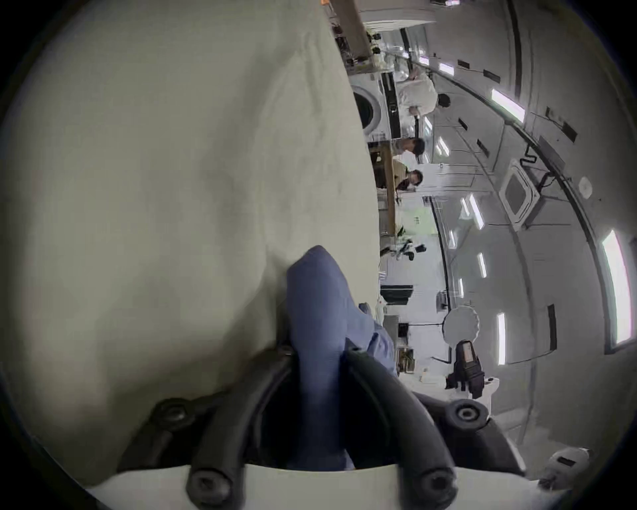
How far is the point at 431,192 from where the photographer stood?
6.335m

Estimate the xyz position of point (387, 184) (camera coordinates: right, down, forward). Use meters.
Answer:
(0.710, -0.737, 1.792)

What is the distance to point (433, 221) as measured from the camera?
5105mm

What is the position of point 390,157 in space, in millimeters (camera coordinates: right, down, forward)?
(639, -864, 1456)

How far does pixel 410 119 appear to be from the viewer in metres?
1.208

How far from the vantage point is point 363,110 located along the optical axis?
1.145 metres

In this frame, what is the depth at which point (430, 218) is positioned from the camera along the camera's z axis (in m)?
5.189

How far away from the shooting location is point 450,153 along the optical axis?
228.51 inches

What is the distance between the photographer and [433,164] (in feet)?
19.108

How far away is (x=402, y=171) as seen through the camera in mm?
1991

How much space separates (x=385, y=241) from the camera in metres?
4.584
